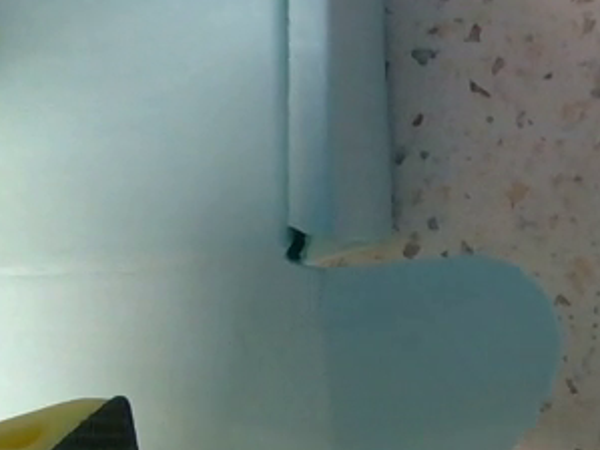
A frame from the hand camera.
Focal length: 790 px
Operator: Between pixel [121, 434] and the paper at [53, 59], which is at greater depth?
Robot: paper at [53, 59]
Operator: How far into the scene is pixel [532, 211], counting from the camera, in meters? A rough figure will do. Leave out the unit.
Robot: 0.13
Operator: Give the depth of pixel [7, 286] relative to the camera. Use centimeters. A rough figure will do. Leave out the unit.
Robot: 13
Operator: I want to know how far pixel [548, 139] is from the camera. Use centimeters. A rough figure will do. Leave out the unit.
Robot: 13
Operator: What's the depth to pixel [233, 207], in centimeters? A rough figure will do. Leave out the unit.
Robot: 11
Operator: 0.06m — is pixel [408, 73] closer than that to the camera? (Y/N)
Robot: N.
